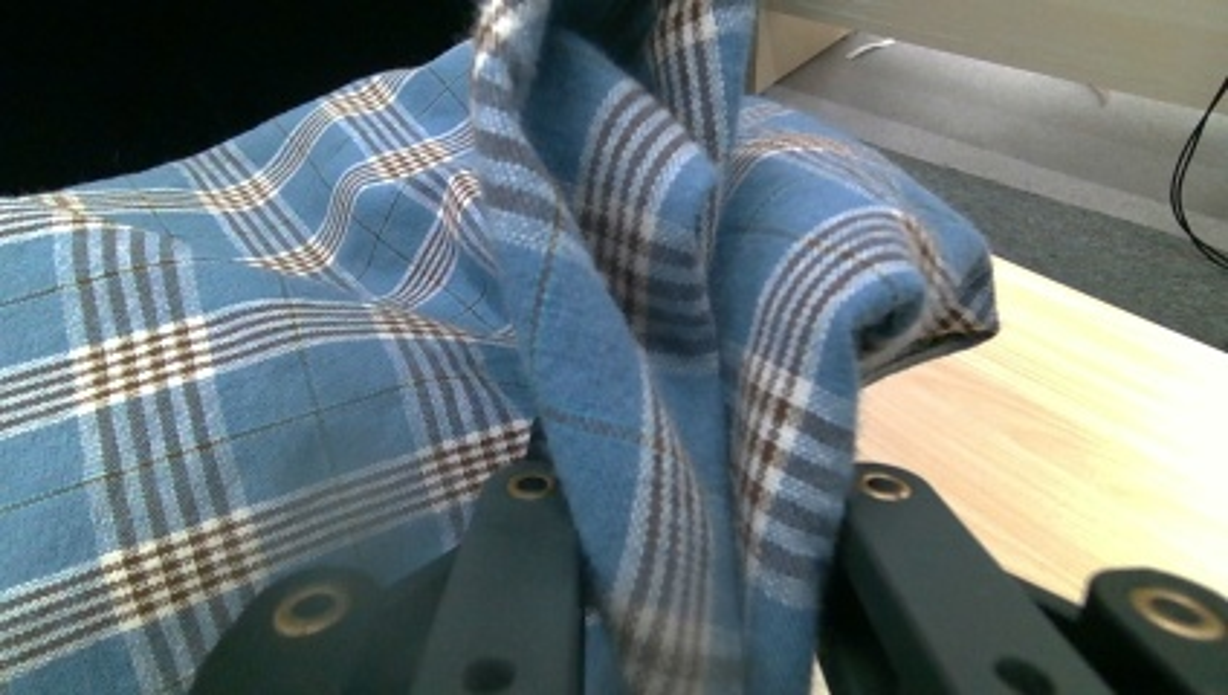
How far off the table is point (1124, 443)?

about 0.000 m

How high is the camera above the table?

about 0.273 m

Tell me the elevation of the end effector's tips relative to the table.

about 0.185 m

